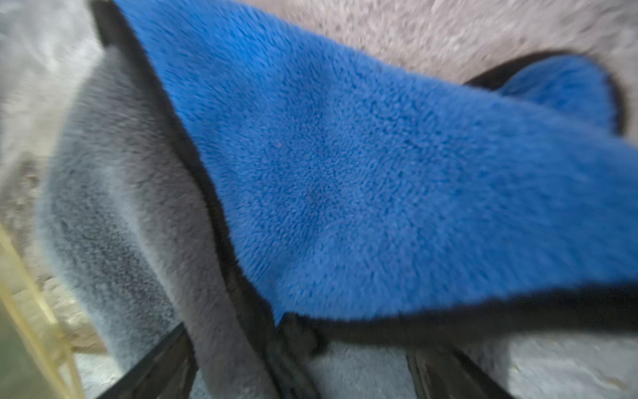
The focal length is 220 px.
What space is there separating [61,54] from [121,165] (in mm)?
133

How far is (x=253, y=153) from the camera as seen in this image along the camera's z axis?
0.263ft

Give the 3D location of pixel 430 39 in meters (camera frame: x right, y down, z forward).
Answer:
(0.047, -0.056, 0.084)

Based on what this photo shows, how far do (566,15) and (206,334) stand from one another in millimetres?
155

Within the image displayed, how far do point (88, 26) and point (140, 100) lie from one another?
107mm

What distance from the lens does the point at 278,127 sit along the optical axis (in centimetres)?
7.8

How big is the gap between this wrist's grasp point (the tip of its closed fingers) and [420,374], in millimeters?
45

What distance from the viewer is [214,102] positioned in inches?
3.10

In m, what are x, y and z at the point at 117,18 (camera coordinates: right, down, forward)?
(-0.063, -0.056, 0.075)

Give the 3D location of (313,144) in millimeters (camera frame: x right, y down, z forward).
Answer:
(2, -16, 75)

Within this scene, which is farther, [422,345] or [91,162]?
[91,162]

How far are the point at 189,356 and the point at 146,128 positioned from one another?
7.9cm

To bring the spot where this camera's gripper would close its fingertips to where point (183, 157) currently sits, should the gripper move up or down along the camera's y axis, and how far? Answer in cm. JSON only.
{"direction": "up", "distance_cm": 6.4}

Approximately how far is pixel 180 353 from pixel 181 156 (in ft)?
0.208

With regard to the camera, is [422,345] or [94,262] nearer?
[422,345]

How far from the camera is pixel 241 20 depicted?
0.252 feet

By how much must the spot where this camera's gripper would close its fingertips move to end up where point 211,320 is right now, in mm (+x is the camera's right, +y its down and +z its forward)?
(-33, -11, -18)

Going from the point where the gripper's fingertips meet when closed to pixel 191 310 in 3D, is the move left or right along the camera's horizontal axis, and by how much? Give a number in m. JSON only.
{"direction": "left", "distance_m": 0.039}

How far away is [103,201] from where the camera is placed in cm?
8.0

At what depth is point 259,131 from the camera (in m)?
0.079

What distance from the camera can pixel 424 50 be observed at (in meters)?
0.086

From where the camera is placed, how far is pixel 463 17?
0.081 meters

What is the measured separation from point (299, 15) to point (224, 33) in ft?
0.124

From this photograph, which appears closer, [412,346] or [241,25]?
[412,346]

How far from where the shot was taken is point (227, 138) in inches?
3.18
